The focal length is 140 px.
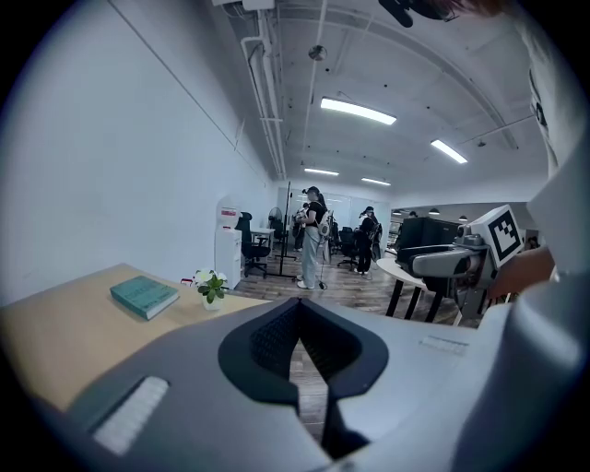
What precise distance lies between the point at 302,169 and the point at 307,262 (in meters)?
3.488

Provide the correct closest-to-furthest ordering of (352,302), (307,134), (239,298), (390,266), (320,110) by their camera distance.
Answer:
(239,298), (390,266), (352,302), (320,110), (307,134)

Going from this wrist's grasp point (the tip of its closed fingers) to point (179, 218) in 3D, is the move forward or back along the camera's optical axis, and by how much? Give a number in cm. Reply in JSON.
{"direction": "forward", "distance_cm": 89.4}

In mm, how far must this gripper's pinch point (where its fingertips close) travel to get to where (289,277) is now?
2491

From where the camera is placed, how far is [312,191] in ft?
6.918

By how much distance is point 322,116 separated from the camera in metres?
2.609

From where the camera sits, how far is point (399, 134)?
2.576m

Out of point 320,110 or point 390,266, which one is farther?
point 320,110

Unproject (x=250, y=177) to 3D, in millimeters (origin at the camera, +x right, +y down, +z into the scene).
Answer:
(-967, -1171, 2695)

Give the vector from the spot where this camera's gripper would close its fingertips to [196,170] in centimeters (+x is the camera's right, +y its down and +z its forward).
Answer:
(-99.0, -68.0, 101.5)

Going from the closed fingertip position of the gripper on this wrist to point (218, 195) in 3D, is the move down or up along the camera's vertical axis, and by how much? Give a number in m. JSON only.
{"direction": "up", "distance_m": 0.547}

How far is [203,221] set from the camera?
138.2 centimetres

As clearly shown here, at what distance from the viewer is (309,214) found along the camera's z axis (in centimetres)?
203.5

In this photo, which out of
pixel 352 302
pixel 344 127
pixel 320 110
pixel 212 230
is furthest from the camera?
pixel 344 127

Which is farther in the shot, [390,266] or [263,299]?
[263,299]

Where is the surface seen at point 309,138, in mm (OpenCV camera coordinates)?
(352, -2749, 3561)

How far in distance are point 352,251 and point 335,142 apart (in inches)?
123.78

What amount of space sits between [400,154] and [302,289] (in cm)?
475.1

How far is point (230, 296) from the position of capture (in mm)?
497

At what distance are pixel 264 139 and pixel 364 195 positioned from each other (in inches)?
143.33

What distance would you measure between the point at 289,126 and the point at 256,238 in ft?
9.796

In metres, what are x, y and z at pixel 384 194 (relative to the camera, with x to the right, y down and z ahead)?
(3.198, -1.454, 4.498)

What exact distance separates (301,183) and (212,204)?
3438 millimetres

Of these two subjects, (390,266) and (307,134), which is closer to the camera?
(390,266)

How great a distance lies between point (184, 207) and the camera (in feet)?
3.466

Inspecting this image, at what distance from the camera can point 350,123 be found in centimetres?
270.5

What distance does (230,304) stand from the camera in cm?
44.3
